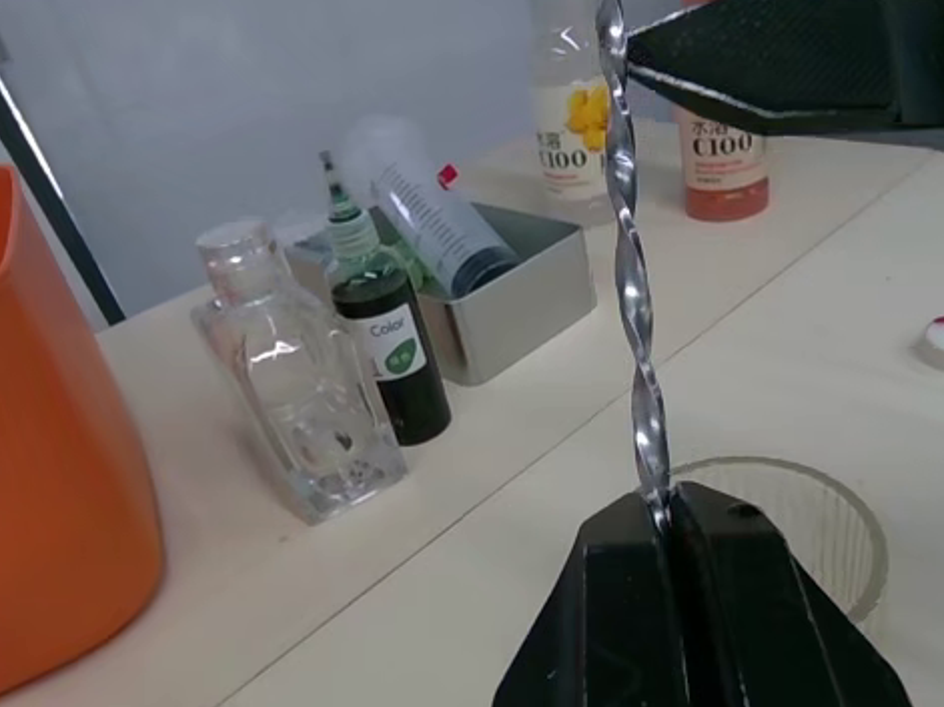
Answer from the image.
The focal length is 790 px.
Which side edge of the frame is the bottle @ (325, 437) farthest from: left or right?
right
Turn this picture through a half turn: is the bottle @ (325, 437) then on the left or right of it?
right
